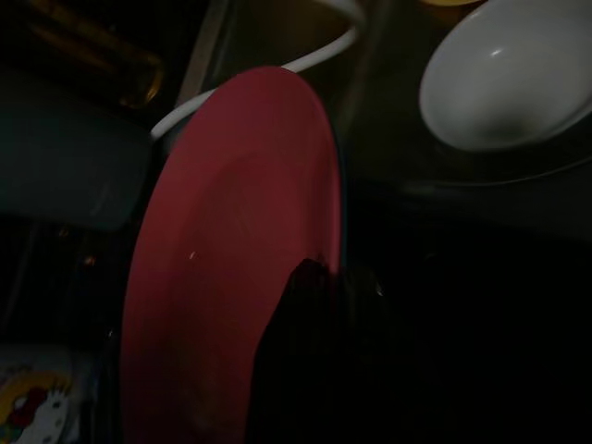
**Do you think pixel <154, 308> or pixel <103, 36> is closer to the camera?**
pixel <154, 308>

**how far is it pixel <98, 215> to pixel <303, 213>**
25.3 cm

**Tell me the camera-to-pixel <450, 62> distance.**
35.3 cm

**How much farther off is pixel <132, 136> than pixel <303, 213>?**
19.2 cm

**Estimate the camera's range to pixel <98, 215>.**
32.8 cm

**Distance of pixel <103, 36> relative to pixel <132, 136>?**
9.8 cm

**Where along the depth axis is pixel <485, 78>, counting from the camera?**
33.7 cm

